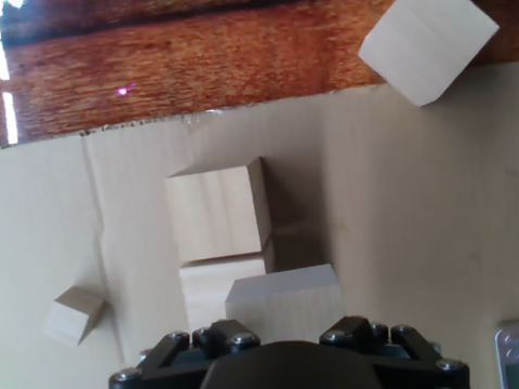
Query: Is less or more of the plain pale wooden cube near <77, 306> found on the photo's right half than on its left half?
Result: less
Query: If you traced a finger across the picture starting from its left side, would it hit the block near <428, 37> after the plain pale wooden cube near <77, 306>?
Result: yes
Query: Turn the image a quarter turn counterclockwise. Which of the block near <428, 37> or the plain pale wooden cube near <77, 306> would then be further left?
Result: the block
Query: Suppose a robot drags the block near <428, 37> a little to the right. Relative to the image, is that away from the centre or toward the centre?
Result: away from the centre
